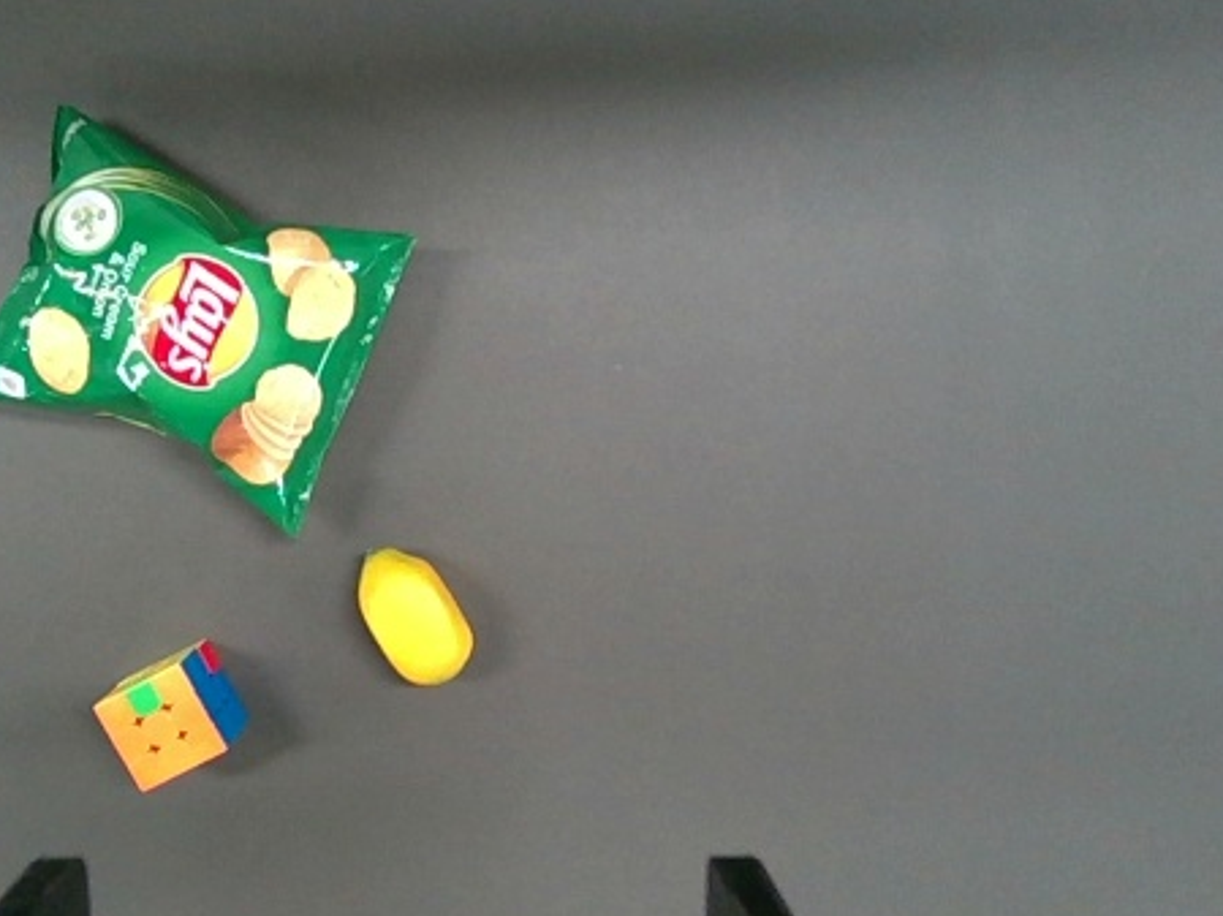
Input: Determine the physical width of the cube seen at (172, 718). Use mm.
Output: 69 millimetres
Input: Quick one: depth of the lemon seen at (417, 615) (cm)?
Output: 56.2 centimetres
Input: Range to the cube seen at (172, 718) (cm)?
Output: 56.1 centimetres
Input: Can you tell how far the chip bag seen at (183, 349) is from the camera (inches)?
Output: 20.7 inches
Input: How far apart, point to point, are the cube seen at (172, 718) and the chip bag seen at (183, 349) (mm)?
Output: 191 millimetres
